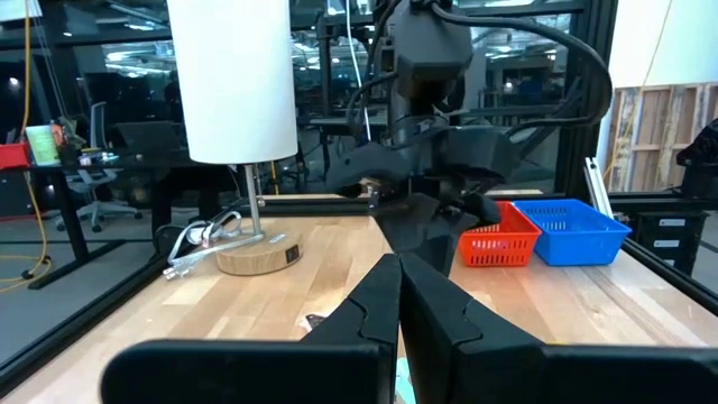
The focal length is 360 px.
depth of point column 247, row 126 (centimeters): 47
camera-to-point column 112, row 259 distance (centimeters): 271
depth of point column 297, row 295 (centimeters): 48
